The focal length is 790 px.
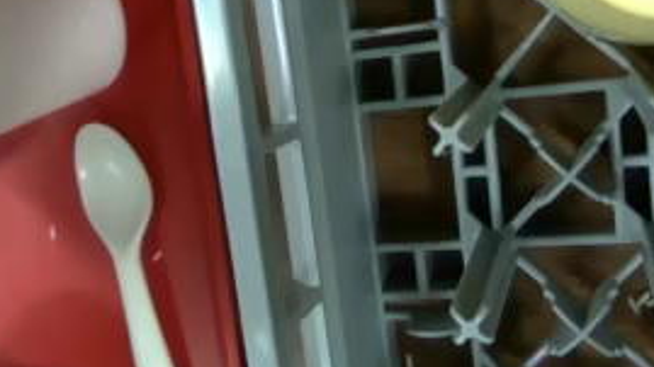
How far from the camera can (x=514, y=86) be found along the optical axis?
0.875ft

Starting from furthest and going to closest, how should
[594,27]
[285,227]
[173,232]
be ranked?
[173,232] > [285,227] > [594,27]

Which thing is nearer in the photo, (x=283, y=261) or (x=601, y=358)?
(x=283, y=261)

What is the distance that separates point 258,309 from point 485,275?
75mm

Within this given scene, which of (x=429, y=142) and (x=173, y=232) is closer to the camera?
(x=429, y=142)

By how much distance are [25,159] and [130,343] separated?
0.09 metres

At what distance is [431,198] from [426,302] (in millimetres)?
38

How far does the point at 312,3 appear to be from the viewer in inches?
9.74

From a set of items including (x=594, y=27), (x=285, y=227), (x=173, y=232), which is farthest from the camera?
(x=173, y=232)

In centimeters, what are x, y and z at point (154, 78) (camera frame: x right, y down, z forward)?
(-7.0, -4.3, 31.7)

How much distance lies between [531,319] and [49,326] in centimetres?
21.4

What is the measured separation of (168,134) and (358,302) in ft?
0.35

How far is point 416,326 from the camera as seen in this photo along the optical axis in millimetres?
288

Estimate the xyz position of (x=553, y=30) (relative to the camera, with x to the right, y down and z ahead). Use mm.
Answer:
(75, -51, 260)

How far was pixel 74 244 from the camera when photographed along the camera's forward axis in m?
0.35

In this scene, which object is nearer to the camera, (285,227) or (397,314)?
(285,227)

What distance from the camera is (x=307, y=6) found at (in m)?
0.24

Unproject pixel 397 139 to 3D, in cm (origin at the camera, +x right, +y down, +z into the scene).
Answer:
(2.6, -1.6, 29.2)

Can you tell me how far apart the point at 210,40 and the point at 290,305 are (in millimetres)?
81

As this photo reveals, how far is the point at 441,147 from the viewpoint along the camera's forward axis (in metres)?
0.20

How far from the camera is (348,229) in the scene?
271 mm

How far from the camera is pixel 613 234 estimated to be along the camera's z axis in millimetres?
264

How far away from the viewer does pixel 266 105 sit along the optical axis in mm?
226
